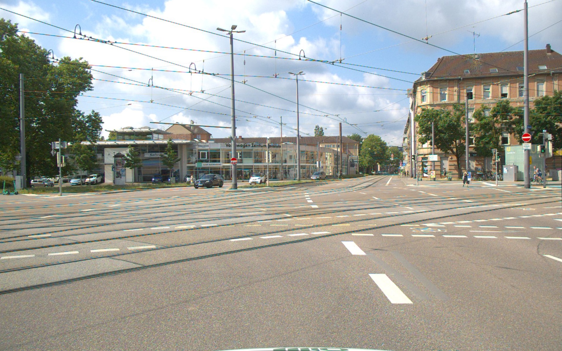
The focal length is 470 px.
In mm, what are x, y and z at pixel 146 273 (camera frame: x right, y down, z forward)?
(-2067, 1418, 7009)

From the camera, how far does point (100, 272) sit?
276 inches

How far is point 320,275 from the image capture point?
22.4 feet

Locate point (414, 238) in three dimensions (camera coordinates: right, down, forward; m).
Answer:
(2.80, 1.37, 10.26)

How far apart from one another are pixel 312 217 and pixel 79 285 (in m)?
9.57

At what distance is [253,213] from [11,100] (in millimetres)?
48541

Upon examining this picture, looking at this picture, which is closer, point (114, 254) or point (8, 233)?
point (114, 254)

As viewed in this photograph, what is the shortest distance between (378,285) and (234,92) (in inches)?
1476

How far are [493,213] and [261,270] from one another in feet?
36.2

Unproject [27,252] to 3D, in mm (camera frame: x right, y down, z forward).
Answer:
(-4891, 1450, 8967)

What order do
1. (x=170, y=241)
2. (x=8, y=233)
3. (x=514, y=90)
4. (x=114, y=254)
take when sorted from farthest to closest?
1. (x=514, y=90)
2. (x=8, y=233)
3. (x=170, y=241)
4. (x=114, y=254)

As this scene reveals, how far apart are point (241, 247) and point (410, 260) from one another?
3.19m

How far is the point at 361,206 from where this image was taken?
19251mm

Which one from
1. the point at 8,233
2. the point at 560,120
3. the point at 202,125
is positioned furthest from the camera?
the point at 560,120

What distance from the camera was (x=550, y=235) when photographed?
427 inches

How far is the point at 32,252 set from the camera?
9.00 m

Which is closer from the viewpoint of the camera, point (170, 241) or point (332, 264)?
point (332, 264)

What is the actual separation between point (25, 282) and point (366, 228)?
7845 mm

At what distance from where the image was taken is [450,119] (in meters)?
65.5

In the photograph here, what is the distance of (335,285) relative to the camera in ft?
20.4

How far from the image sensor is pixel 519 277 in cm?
676

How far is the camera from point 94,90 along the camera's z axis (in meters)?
66.7

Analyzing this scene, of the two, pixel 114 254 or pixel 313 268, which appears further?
pixel 114 254
